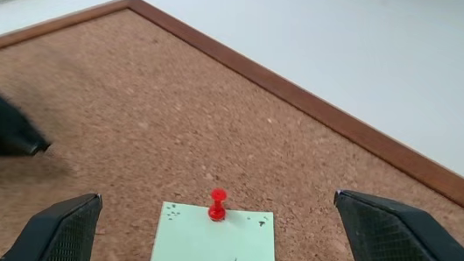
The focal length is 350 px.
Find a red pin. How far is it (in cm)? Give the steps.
Position in the image: (218, 206)
Edge pixels: (216, 221), (219, 188)
Size in pixels = √((219 - 216)² + (221 - 188)²) = 33 px
Real size ≈ 1.5 cm
Depth = focal length × real size / size in pixels = 350 × 1.5 / 33 = 15.9 cm
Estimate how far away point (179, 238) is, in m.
0.148
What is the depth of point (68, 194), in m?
0.164
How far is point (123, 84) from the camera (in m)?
0.226
